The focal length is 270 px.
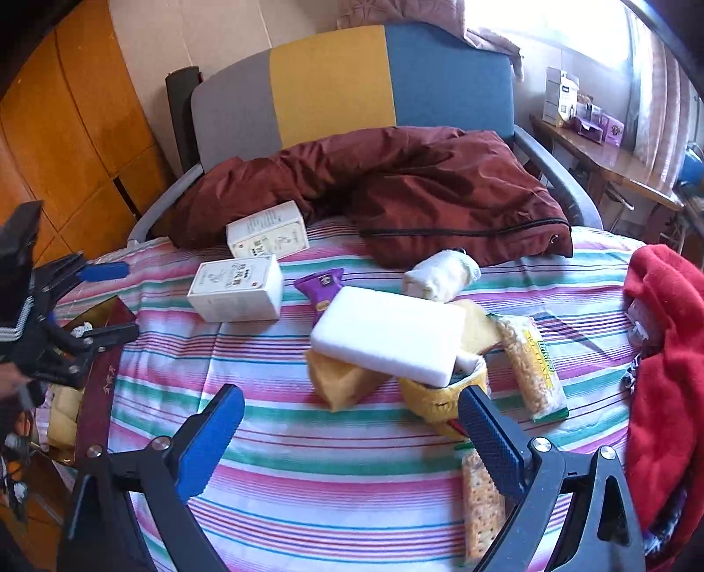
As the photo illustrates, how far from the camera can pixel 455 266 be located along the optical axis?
0.795 ft

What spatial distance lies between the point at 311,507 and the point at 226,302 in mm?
212

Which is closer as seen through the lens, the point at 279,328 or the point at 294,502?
the point at 294,502

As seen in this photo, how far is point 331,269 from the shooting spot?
0.984ft

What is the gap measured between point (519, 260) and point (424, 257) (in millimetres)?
122

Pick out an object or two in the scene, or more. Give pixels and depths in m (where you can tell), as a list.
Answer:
- cracker pack (482, 506)
- snack bag (530, 365)
- purple packet (321, 284): 0.281 m
- dark red box (99, 374)
- maroon jacket (418, 189)
- white block (392, 332)

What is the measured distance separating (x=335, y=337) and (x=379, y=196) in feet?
0.660

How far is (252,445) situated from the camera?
7.65 inches

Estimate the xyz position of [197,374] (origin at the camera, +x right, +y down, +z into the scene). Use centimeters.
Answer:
(-16.7, 8.1, 25.7)

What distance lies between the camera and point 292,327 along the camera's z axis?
0.854ft

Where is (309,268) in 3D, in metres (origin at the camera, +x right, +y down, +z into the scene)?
(-0.046, -0.037, 0.311)

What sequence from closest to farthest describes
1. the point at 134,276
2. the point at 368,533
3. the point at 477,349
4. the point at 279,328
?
the point at 368,533
the point at 477,349
the point at 279,328
the point at 134,276

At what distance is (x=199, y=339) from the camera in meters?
0.288

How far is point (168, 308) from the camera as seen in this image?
32.9 cm

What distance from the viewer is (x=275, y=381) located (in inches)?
8.97

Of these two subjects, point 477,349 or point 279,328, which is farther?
point 279,328

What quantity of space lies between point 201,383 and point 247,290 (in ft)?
0.376

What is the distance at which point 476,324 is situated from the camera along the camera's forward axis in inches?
8.10
